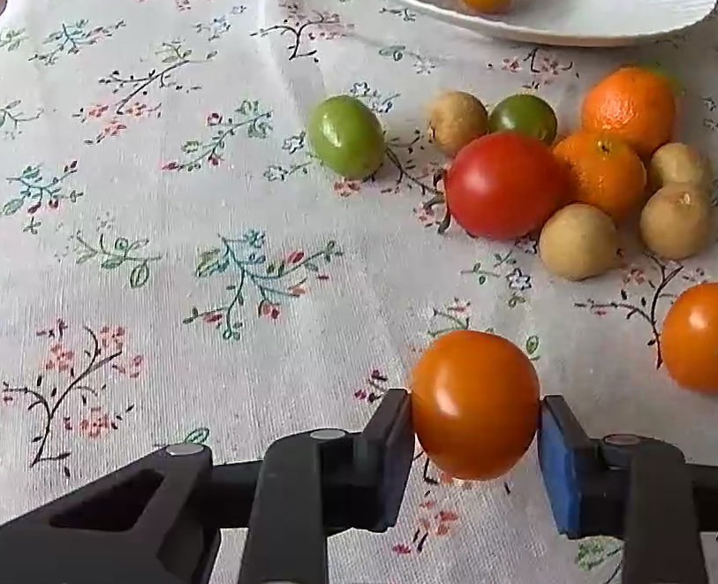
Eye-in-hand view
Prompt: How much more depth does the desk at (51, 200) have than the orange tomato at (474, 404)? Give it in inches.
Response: About 4.2 inches

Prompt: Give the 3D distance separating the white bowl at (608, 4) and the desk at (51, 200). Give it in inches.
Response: About 11.5 inches

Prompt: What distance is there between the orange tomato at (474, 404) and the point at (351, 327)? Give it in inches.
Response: About 2.9 inches

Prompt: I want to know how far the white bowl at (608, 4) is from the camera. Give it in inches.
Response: About 12.3 inches

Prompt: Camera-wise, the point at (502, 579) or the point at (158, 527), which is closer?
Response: The point at (158, 527)

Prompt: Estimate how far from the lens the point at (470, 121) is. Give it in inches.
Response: About 9.5 inches

